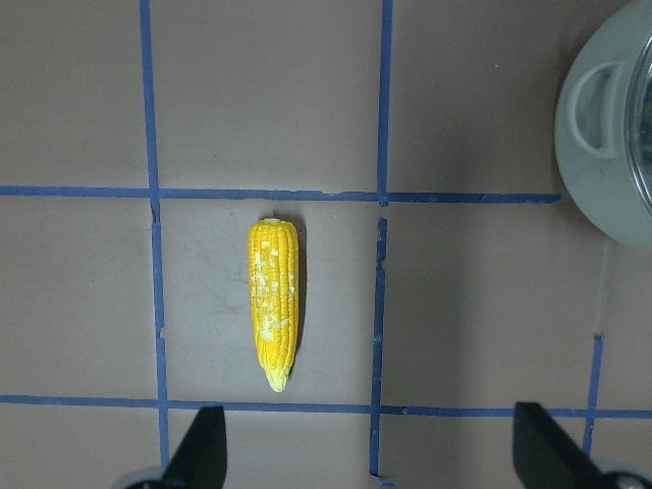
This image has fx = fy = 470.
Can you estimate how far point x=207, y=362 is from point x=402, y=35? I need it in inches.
15.9in
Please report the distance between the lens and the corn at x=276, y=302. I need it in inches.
18.8in
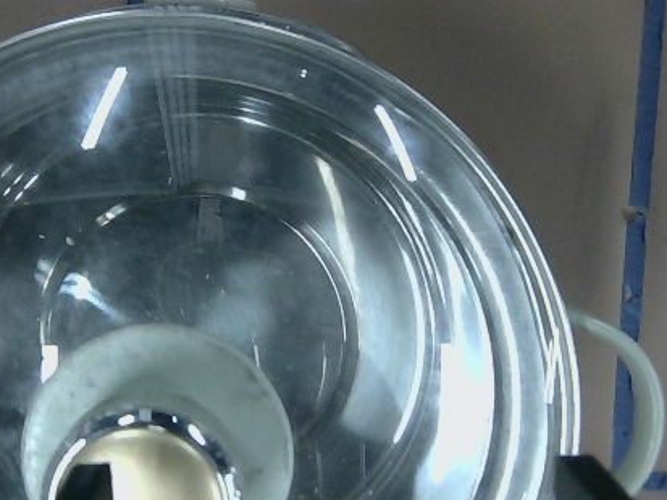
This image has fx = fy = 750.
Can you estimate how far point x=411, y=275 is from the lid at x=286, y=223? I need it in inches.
2.2in
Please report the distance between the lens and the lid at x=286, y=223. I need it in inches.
12.2in
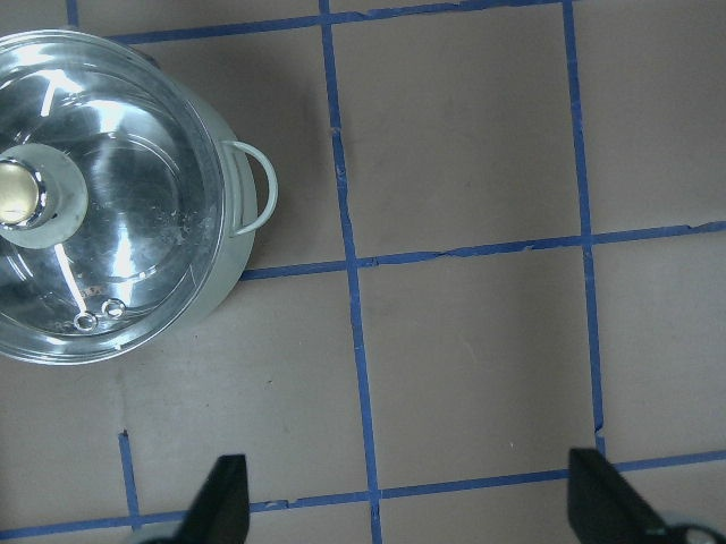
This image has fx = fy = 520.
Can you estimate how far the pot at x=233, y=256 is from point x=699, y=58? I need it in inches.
19.2in
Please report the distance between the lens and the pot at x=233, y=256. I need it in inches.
16.6in
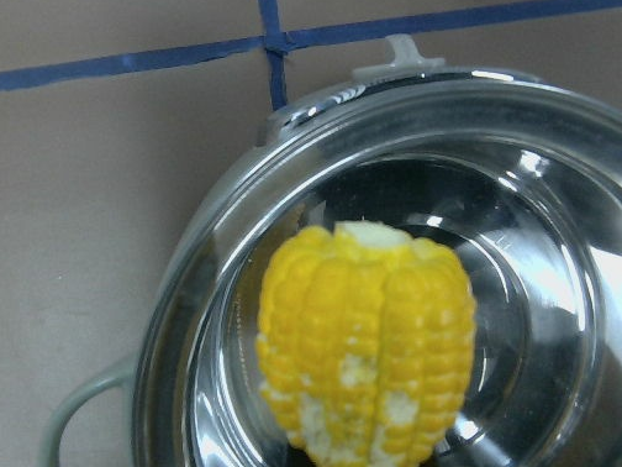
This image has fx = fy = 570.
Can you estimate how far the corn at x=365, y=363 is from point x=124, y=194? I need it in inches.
8.4in
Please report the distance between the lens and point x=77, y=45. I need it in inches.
11.4in
